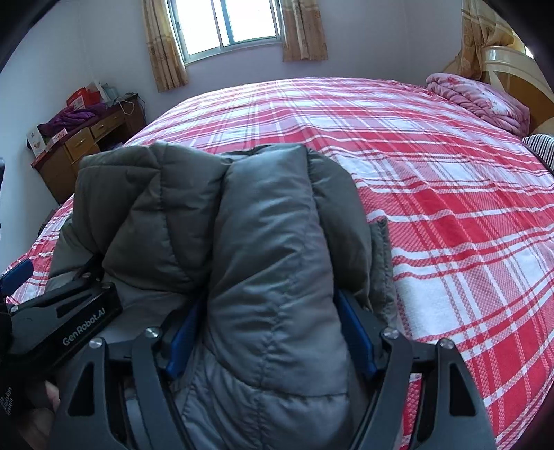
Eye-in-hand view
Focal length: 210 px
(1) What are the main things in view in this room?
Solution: Bed, jacket, pillow, window, curtains, wooden cabinet
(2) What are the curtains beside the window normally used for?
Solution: They are used to block light and give privacy.
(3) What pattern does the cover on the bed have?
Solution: Red and white plaid stripes
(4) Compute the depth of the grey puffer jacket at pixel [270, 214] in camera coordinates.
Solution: 9.5 cm.
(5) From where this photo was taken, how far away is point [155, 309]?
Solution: 10.7 cm.
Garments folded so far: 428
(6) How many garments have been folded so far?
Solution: 428 garments
